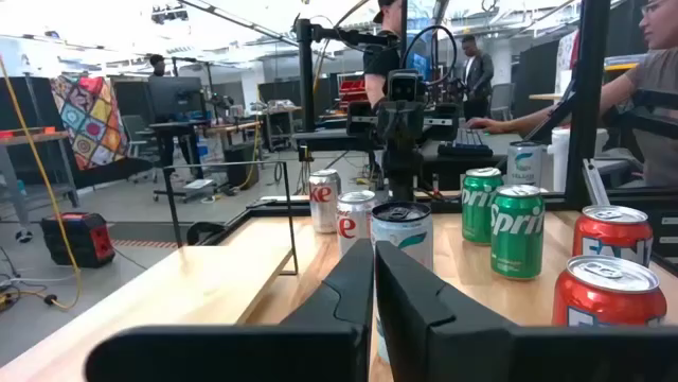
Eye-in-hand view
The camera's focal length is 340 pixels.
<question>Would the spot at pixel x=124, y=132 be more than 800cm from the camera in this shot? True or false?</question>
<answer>False.</answer>
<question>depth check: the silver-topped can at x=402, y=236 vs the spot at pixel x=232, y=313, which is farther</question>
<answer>The spot at pixel x=232, y=313.</answer>
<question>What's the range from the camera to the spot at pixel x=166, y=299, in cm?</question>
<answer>41.0cm.</answer>
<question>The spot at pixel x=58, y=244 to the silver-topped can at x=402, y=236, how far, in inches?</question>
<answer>128.4in.</answer>
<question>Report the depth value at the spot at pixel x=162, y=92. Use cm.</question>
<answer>403.0cm.</answer>
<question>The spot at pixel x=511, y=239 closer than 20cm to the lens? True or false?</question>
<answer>False.</answer>
